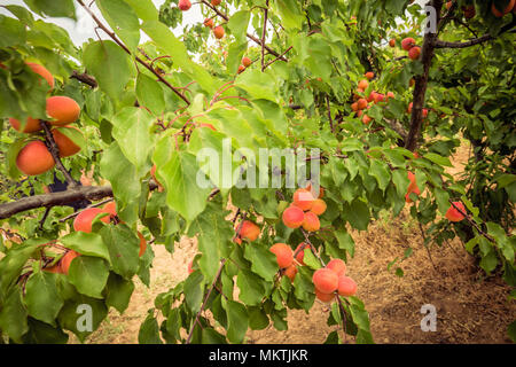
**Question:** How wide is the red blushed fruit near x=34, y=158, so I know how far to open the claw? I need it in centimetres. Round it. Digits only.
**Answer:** 5

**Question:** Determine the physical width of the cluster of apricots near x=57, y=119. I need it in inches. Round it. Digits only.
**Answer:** 4

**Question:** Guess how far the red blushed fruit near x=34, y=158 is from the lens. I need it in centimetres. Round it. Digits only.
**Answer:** 43

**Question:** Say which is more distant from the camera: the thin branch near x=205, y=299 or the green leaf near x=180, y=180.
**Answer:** thin branch

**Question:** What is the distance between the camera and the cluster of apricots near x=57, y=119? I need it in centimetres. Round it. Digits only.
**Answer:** 42

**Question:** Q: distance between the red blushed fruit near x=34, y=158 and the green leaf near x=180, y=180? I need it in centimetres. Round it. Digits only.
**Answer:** 24

